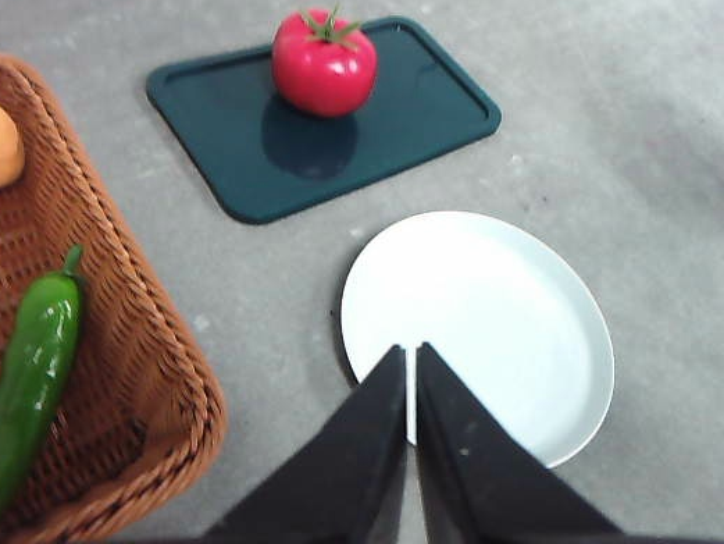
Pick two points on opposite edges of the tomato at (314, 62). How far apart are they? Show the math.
Physical size ≈ 8.4 cm
Opposite edges: (271, 62), (377, 62)
Size in the image = 377 - 271 = 106 px
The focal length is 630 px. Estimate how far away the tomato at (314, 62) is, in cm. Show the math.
Depth = focal length × physical size / size in the image = 630 × 8.4 / 106 = 49.9 cm
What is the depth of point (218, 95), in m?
0.51
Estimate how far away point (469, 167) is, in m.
0.54
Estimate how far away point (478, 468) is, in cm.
7.9
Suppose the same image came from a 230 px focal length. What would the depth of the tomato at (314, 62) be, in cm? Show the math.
Depth = focal length × physical size / size in the image = 230 × 8.4 / 106 = 18.2 cm
